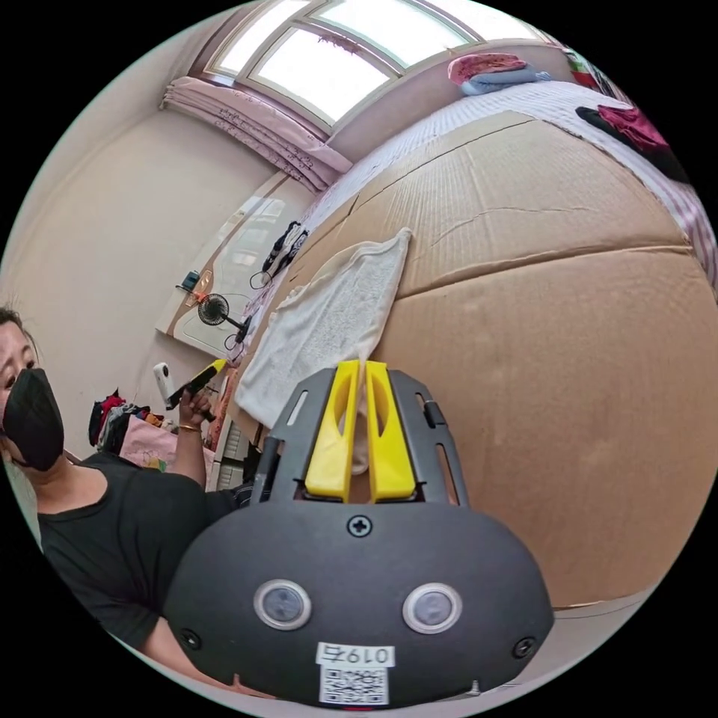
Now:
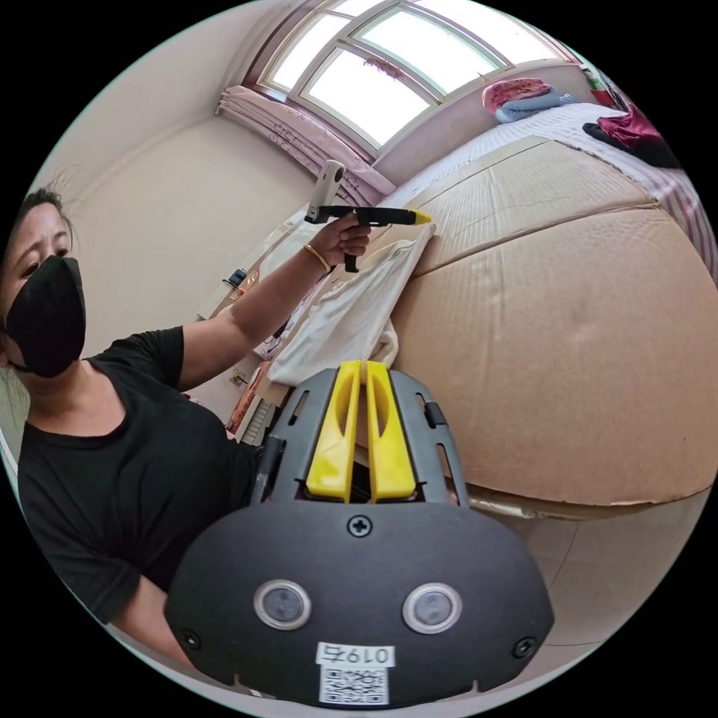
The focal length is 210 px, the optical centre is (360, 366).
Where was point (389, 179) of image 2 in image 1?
[345, 155]
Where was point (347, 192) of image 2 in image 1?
[300, 173]
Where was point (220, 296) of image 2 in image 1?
[175, 304]
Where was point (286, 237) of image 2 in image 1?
[240, 226]
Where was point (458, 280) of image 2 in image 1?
[443, 326]
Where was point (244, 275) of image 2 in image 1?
[197, 277]
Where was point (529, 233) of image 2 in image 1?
[539, 262]
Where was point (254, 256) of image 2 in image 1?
[207, 253]
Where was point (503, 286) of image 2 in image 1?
[507, 356]
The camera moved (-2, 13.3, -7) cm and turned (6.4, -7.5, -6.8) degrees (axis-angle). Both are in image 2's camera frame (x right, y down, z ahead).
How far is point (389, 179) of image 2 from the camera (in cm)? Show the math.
Same point in image 1: (345, 155)
Lens distortion: too large to triangulate
Depth: about 241.8 cm
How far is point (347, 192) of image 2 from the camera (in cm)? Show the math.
Same point in image 1: (300, 173)
Lens distortion: too large to triangulate
Depth: about 268.9 cm
